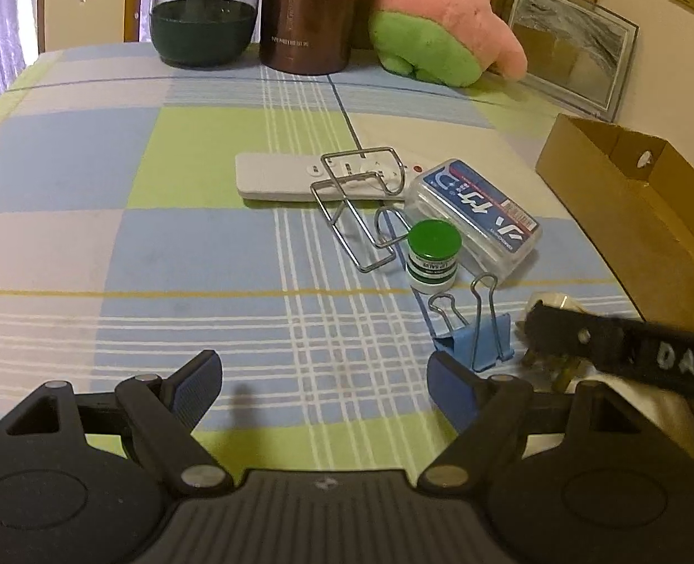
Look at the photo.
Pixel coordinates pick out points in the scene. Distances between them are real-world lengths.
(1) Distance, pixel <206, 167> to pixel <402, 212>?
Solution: The real-world distance between pixel <206, 167> and pixel <402, 212> is approximately 14.4 cm.
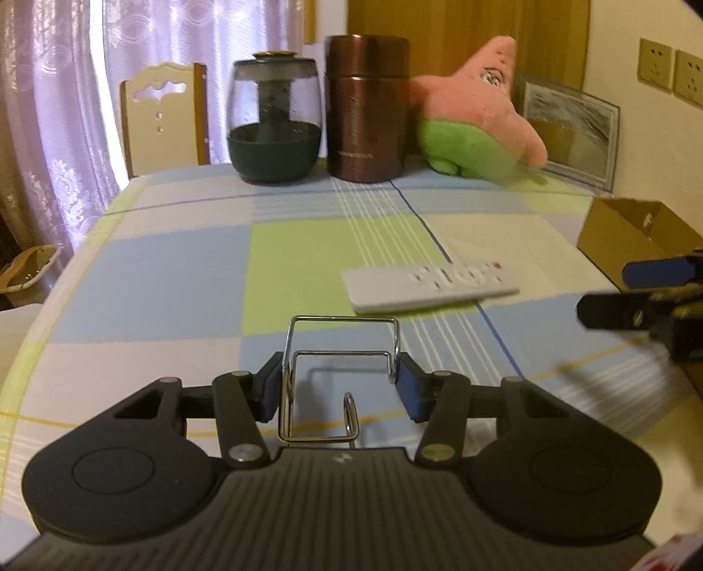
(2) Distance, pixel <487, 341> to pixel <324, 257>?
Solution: The real-world distance between pixel <487, 341> and pixel <324, 257> is approximately 14.9 cm.
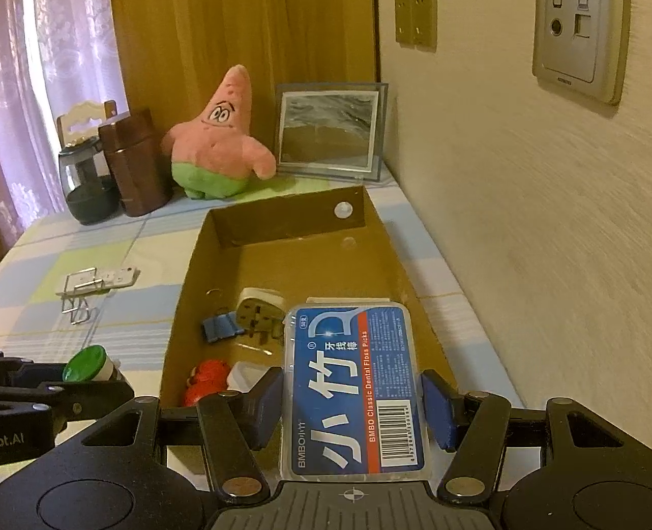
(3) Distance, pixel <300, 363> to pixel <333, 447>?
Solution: The real-world distance between pixel <300, 363> and pixel <333, 447> is approximately 3.3 cm.
